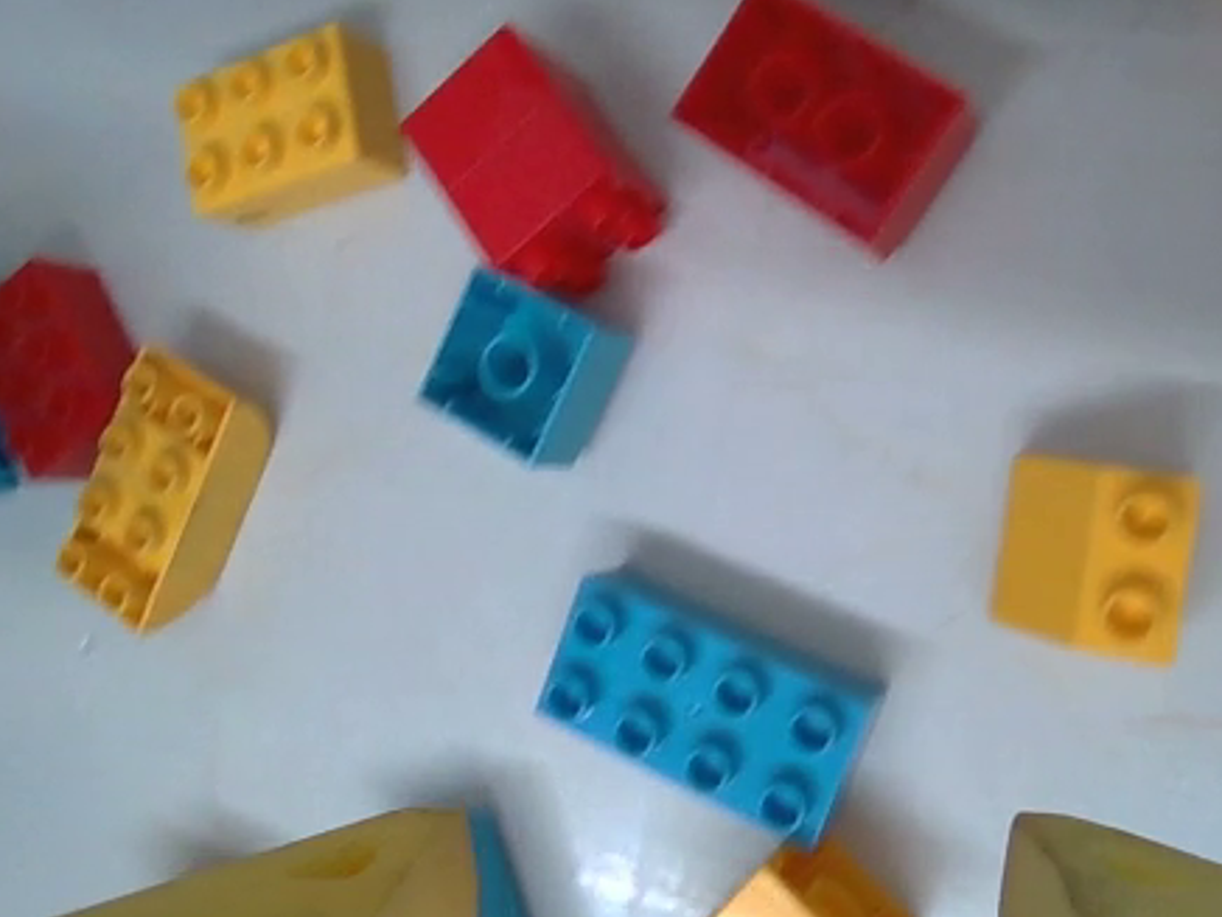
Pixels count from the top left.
true distance the yellow block at pixel (290, 127) to the red block at pixel (46, 343) - 8.6 centimeters
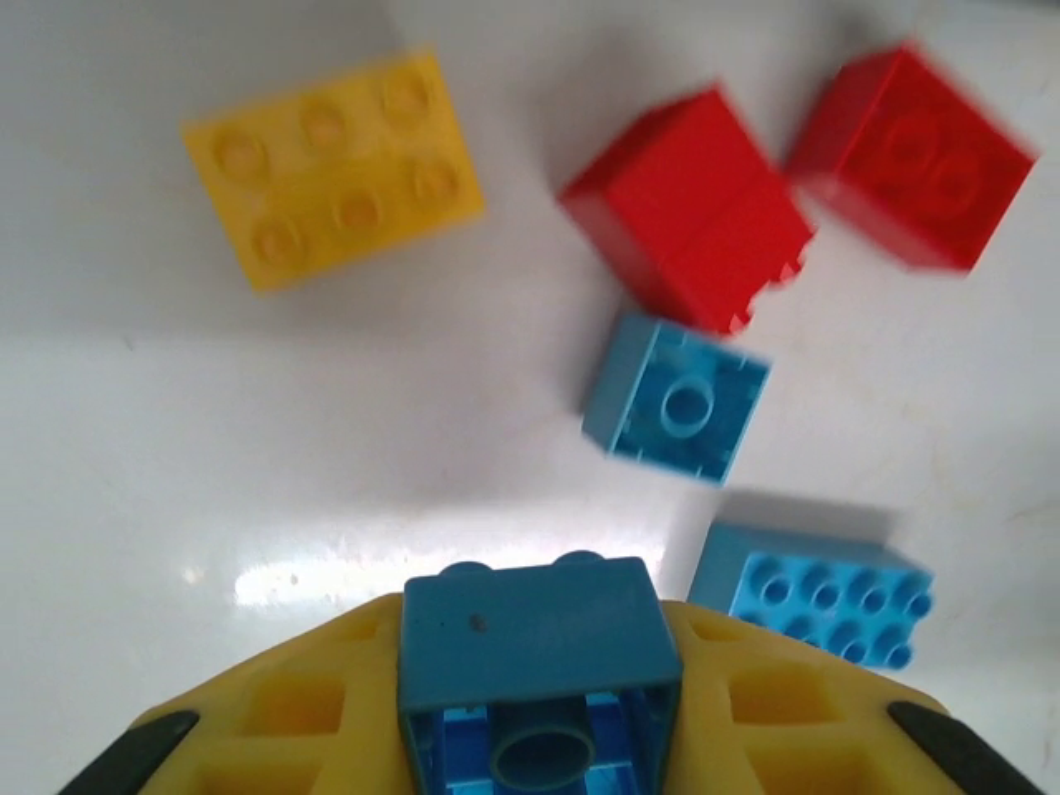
true distance the square yellow lego at pixel (333, 173) to the blue brick at pixel (848, 597) - 16.7 centimeters
